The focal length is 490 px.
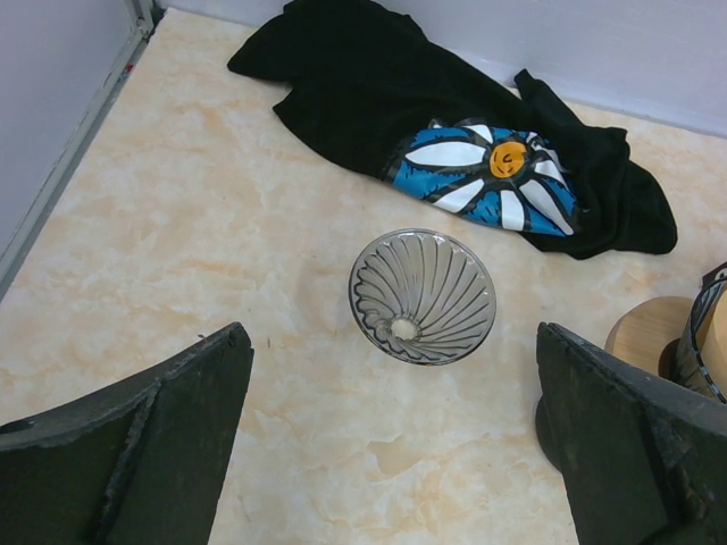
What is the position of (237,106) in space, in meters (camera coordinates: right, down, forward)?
(-0.134, -0.178, 0.533)

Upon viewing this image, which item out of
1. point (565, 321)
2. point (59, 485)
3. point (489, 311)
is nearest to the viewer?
point (59, 485)

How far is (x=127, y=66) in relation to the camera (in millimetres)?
575

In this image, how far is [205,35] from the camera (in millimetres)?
581

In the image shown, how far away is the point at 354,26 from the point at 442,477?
1.574 feet

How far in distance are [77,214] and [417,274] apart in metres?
0.305

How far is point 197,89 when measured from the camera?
53.8 cm

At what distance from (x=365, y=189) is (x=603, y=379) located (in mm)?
420

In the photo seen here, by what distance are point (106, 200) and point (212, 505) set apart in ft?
1.338

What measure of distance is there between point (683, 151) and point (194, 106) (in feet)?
1.934

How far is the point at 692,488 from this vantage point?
0.225 ft

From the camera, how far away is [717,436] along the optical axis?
0.210 feet

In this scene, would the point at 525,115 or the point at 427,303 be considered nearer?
the point at 427,303

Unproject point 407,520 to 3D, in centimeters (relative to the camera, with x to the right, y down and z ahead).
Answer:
(3.3, 18.4, 36.0)

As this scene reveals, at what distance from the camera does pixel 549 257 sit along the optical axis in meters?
0.490

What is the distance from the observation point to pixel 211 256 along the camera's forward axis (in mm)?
444

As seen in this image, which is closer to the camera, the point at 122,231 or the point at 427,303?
the point at 427,303

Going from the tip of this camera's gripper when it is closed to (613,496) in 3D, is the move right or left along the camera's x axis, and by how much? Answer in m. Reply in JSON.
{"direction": "right", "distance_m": 0.041}

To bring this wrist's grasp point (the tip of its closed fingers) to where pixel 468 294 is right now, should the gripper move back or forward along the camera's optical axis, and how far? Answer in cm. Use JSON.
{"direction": "forward", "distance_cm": 23.1}

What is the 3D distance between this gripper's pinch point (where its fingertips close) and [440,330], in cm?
25.8

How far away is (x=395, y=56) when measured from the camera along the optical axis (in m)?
0.545

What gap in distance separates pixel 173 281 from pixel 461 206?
275mm

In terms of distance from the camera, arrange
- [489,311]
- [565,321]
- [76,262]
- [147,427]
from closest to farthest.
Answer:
[147,427] < [489,311] < [76,262] < [565,321]

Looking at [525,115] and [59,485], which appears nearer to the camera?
[59,485]

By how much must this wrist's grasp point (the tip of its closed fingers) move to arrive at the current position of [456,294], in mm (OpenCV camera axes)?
(65, -2, 242)

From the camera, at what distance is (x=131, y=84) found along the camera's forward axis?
0.530 metres

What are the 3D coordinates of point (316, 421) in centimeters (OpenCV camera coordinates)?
(-3.6, 11.7, 38.7)
